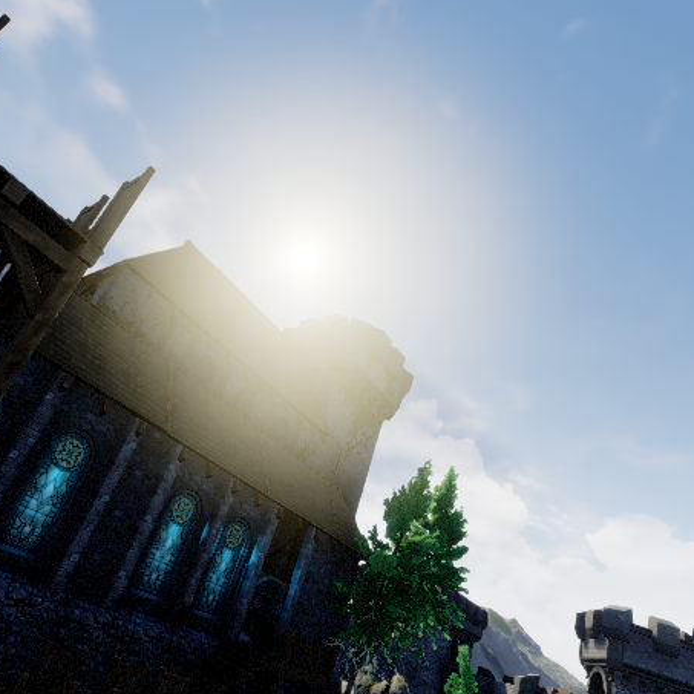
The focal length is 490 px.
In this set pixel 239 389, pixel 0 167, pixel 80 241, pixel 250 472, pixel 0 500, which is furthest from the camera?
pixel 239 389

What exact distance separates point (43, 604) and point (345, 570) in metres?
16.0

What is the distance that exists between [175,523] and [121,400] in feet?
17.3

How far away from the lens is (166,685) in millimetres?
12121

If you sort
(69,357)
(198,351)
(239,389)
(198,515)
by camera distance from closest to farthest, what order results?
(69,357)
(198,515)
(198,351)
(239,389)

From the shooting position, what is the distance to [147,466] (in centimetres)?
1679

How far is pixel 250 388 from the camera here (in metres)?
25.3

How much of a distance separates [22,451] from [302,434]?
16.4m

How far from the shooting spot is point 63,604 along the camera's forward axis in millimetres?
13630

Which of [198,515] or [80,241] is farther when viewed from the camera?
[198,515]

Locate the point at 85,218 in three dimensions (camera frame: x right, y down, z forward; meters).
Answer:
(-6.12, -2.97, 11.17)

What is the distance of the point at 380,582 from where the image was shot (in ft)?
74.9

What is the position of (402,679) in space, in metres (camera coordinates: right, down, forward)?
(2.93, 17.73, 25.01)

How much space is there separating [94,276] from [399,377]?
22220 millimetres

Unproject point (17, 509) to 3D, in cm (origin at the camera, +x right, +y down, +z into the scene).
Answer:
(-976, 483, 1326)

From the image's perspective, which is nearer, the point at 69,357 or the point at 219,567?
the point at 69,357

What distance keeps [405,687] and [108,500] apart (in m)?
19.5

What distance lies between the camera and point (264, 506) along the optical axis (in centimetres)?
2122

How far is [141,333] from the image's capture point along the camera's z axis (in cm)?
2045

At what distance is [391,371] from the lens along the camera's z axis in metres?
35.2

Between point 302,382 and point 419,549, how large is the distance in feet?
39.6

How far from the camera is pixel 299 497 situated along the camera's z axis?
23283 mm
